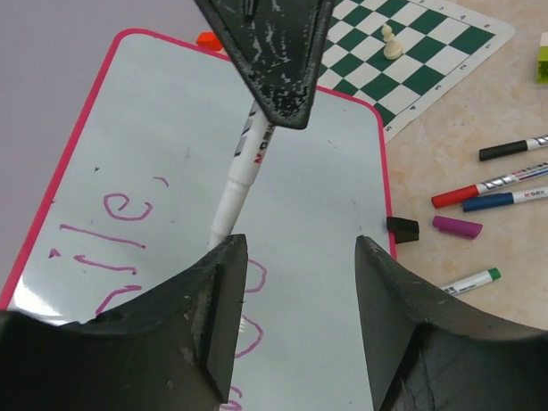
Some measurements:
Increasing the gripper's distance from the board near x=450, y=36 requires a lateral move to the left.
the depth move for the board near x=450, y=36 to reach the white marker near x=486, y=276, relative to the camera, is closer
The gripper backs away from the white marker near x=486, y=276 by moving to the left.
